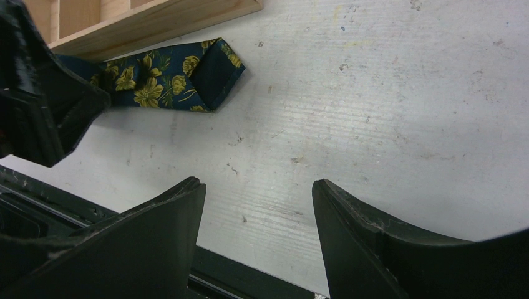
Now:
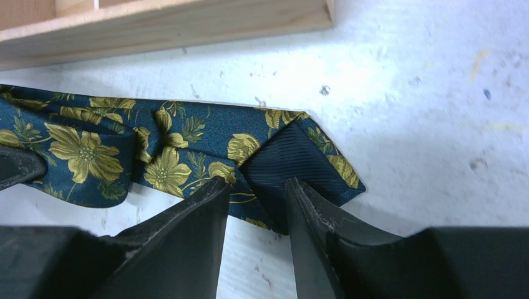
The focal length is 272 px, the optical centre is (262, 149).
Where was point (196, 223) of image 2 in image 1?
on the gripper
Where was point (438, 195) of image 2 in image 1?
[325, 90]
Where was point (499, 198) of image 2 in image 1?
[356, 83]
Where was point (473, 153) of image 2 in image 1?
[340, 61]
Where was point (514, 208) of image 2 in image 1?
[364, 87]
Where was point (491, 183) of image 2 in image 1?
[351, 76]
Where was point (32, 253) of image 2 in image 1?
on the gripper
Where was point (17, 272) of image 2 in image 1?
on the gripper
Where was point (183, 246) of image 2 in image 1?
on the gripper
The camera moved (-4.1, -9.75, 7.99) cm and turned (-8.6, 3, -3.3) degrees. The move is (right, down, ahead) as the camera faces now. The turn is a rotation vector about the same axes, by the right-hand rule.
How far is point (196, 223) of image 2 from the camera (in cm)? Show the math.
In image 1: it moves with the camera, so can't triangulate
Depth ≈ 8.3 cm
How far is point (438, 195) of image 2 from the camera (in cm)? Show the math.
In image 1: (325, 90)
Lens distortion: small
Corrected for the turn = (325, 90) rotated by (8.6, -3, 3.3) degrees = (317, 50)
Shift in y = 50 − 195 = -145 px
Pixels from centre = 50 − 149 = -99 px
Depth = (focal length × move down − pixels from centre × move ahead) ÷ shift = (272 × (-9.75) − (-99) × 7.99) ÷ (-145) = (-2652 − (-791.01)) ÷ (-145) = -1860.99 ÷ (-145) = 12.8 cm
